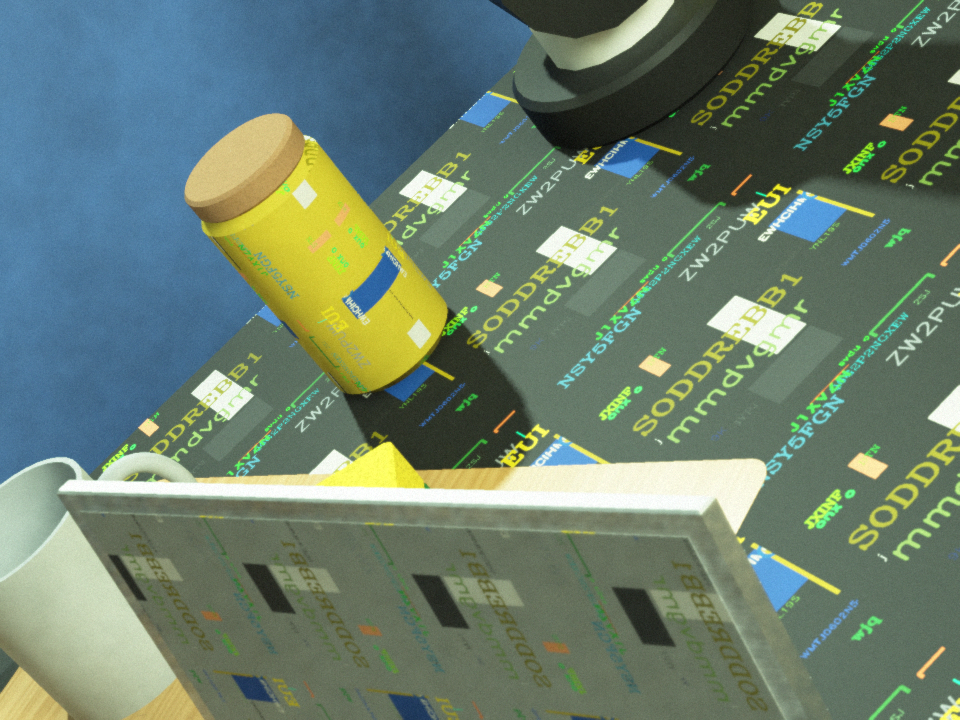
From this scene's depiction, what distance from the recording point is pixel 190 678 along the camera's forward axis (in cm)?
95.3

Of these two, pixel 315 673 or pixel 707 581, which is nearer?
pixel 707 581

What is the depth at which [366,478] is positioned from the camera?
115.2cm

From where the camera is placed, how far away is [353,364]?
1.264 meters

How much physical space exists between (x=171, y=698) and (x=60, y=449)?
18.42 inches

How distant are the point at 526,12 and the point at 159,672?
385 mm

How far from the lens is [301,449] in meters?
1.286

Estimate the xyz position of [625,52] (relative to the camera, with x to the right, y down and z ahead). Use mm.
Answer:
(78, -165, 1316)

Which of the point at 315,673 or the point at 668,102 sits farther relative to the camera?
the point at 668,102

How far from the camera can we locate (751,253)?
3.837 ft

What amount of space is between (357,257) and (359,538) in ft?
1.466

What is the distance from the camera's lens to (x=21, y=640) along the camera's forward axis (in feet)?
3.839

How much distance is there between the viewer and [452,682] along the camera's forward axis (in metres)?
0.828

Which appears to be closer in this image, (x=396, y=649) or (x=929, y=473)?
(x=396, y=649)

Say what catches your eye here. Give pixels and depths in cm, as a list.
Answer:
- jar (316, 254): 122.8 cm

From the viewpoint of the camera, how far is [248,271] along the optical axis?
1.239 metres

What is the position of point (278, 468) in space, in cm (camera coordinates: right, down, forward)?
(-10.5, 5.7, 128.6)

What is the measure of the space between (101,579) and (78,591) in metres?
0.013
